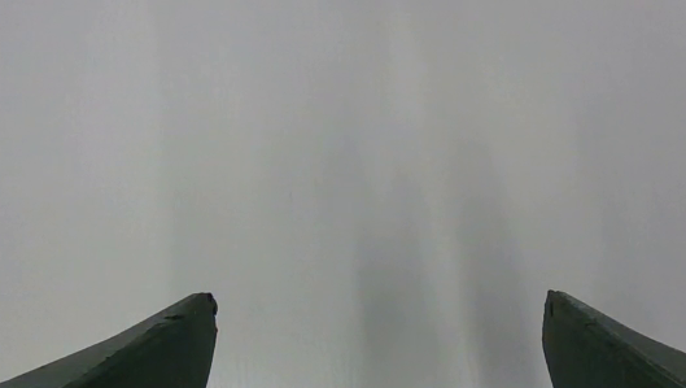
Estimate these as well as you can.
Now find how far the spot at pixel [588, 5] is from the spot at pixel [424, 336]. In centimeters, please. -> 17.5 centimeters
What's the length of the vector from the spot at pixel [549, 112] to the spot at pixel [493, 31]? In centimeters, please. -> 4.8 centimeters
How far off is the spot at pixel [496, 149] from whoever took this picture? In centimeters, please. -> 24.9 centimeters
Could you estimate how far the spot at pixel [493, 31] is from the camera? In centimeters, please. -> 26.8 centimeters
